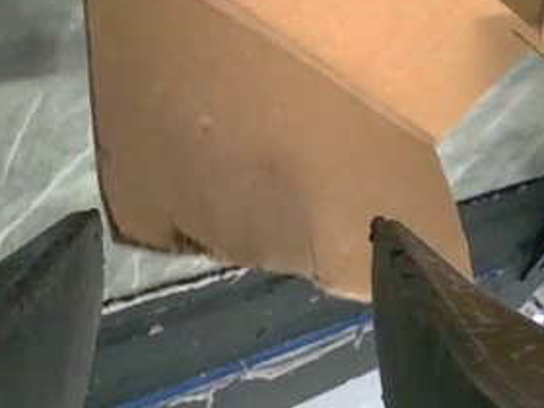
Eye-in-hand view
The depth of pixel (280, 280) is 0.30 meters.
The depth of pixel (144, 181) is 0.14 meters.
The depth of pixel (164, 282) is 0.25 meters.
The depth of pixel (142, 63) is 0.15 meters.
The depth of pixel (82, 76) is 0.17 meters.
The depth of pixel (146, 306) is 0.26 meters.
